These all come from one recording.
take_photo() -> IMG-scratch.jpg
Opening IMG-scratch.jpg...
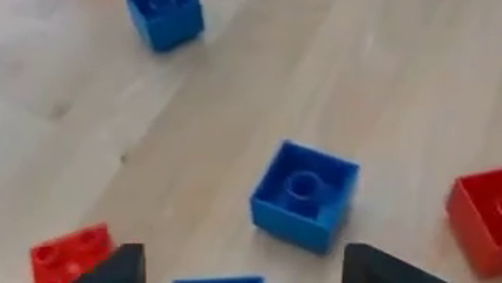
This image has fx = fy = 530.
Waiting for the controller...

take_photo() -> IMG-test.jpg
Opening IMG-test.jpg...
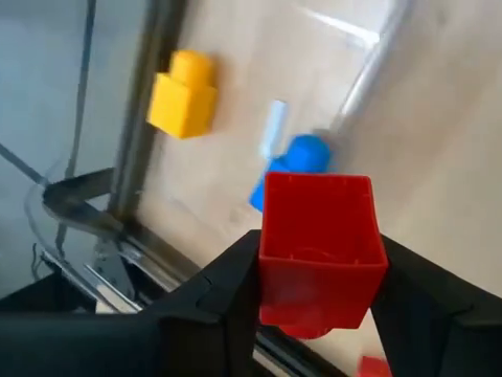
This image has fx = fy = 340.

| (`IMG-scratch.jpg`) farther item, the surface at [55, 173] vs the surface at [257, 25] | surface at [257, 25] |
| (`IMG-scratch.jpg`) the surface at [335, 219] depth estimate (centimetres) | 19 |
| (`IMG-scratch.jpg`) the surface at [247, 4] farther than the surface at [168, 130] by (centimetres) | 6 |
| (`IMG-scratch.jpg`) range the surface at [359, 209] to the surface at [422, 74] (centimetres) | 8 |
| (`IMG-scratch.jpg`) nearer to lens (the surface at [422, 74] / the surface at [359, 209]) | surface at [359, 209] |
